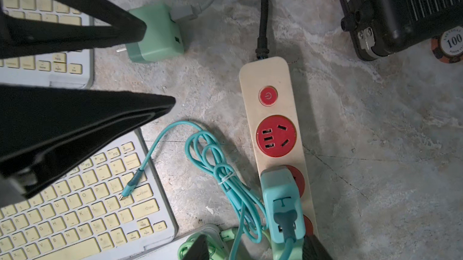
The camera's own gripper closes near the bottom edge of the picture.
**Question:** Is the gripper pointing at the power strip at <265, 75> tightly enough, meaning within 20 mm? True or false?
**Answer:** false

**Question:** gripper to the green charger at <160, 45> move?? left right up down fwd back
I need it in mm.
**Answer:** left 85 / up 70 / forward 136

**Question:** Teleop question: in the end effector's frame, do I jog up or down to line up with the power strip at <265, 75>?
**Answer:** up

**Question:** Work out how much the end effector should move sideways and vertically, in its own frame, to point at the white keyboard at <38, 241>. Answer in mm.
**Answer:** left 247 / down 124

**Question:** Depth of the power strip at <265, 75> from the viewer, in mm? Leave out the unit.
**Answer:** 187

